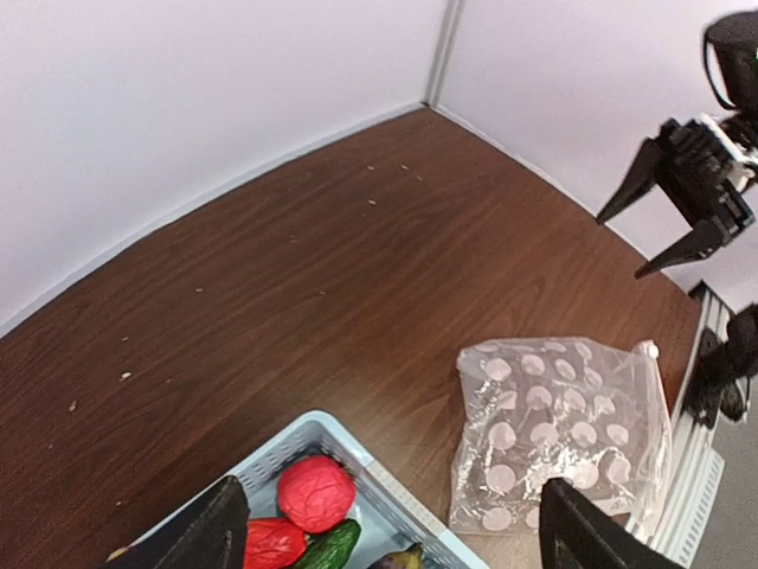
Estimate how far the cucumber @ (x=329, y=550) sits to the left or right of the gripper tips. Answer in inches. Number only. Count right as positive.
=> -2.0
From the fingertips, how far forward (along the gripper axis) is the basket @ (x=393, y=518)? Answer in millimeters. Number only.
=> 143
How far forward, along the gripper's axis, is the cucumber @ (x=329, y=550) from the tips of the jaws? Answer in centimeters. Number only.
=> 10.7
